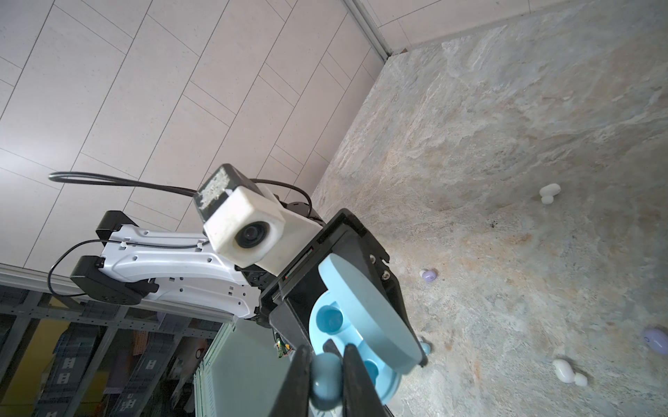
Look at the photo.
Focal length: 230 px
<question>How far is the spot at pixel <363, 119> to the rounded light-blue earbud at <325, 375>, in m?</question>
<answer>0.758</answer>
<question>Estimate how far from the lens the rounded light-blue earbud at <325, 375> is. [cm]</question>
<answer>8.0</answer>
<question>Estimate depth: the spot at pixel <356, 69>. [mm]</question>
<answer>787</answer>
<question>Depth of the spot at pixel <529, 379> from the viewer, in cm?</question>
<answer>28.0</answer>
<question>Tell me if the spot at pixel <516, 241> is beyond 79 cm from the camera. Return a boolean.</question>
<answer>false</answer>
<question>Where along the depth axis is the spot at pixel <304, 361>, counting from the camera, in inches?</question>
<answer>3.2</answer>
